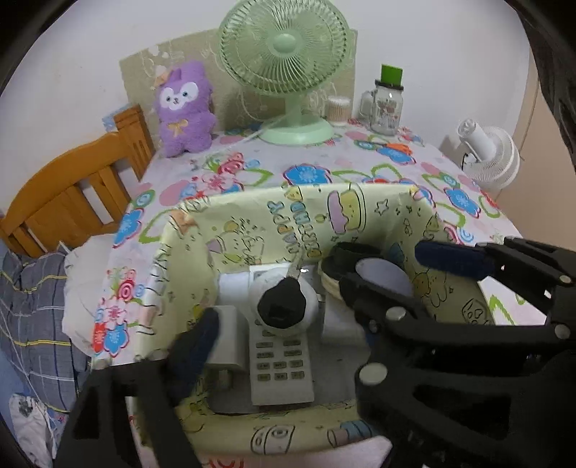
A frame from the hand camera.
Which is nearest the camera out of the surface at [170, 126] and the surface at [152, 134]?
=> Pretty sure it's the surface at [170, 126].
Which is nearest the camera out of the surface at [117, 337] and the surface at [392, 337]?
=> Pretty sure it's the surface at [392, 337].
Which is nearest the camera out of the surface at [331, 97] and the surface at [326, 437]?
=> Pretty sure it's the surface at [326, 437].
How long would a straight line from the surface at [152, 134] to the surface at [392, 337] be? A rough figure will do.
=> That's roughly 64 cm.
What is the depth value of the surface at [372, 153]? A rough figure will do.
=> I'd say 39 cm.
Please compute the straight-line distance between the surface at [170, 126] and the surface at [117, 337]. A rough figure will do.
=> approx 41 cm
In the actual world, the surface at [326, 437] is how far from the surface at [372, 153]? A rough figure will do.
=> Approximately 45 cm.
